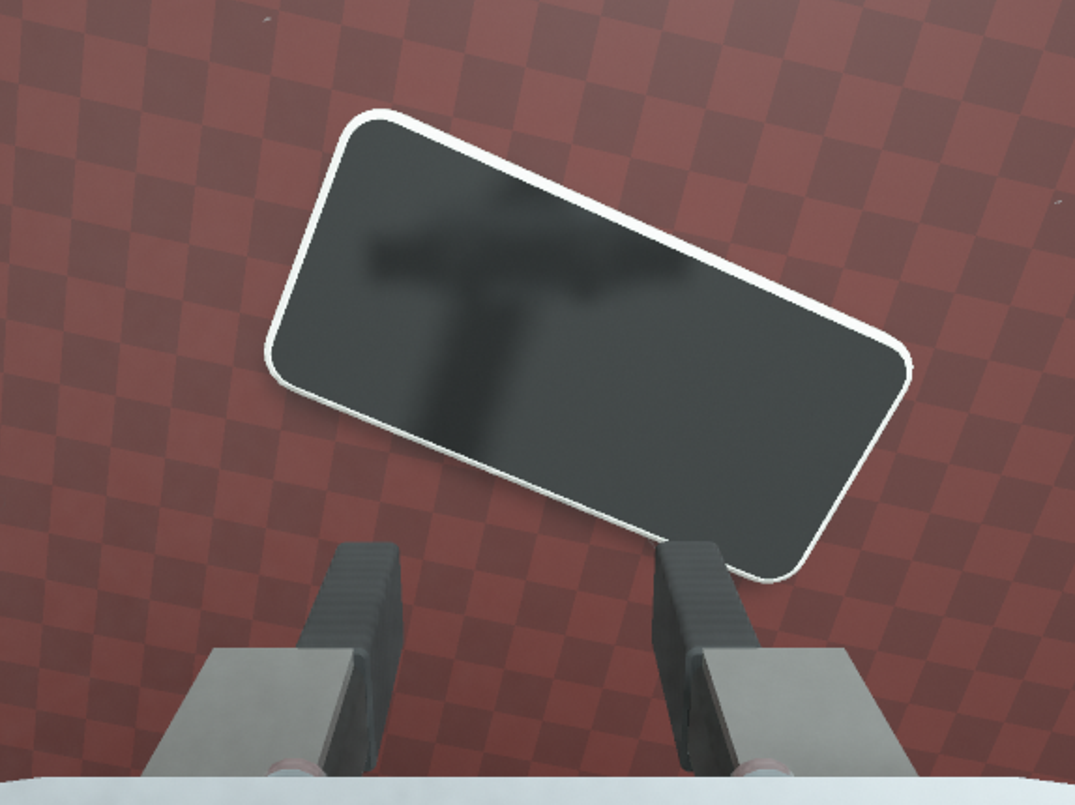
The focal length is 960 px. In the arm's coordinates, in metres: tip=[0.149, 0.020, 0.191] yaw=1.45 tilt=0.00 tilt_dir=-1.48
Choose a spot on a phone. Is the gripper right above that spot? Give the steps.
Phone: pixel (577, 349)
Going straight down, the gripper lands at: (527, 366)
Error right in the picture ≈ 0.013 m
Error up in the picture ≈ 0.005 m
Picture right, in the arm's axes = (cos(yaw), sin(yaw)) = (cos(1.45), sin(1.45)) = (0.121, 0.993)
Picture up, in the arm's axes = (-sin(yaw), cos(yaw)) = (-0.993, 0.121)
Move = error right × picture right + error up × picture up = 0.013 × (0.121, 0.993) + 0.005 × (-0.993, 0.121) = (-0.003, 0.014) m
New position = tip + move = (0.149, 0.020) + (-0.003, 0.014) = (0.146, 0.034) m
Length of the move = √((-0.003)² + 0.014²) = 0.014 m
Lined up (within 0.02 m)? 0.014 < 0.02, so yes
